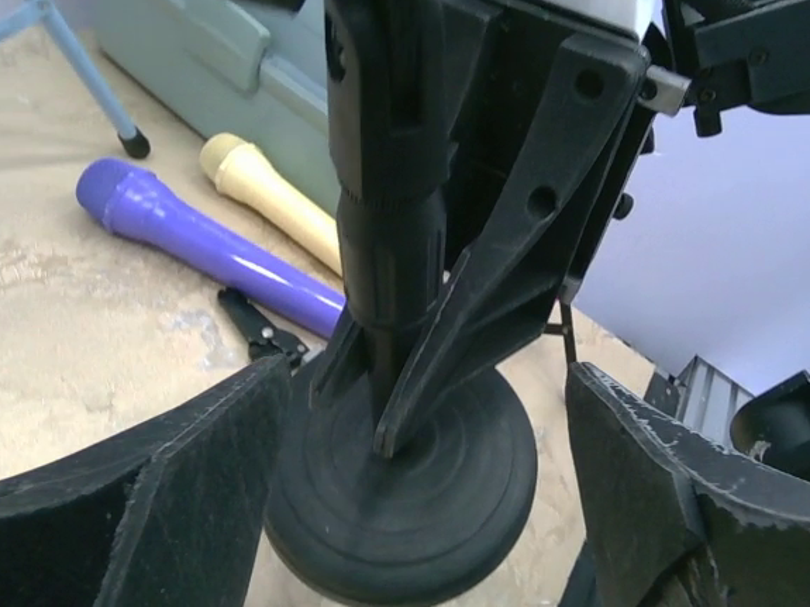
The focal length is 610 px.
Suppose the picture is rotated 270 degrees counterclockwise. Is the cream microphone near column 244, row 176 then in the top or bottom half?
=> top
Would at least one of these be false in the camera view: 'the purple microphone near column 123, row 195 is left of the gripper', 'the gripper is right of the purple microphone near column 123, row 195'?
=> no
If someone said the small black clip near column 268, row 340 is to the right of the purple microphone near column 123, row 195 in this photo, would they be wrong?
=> no
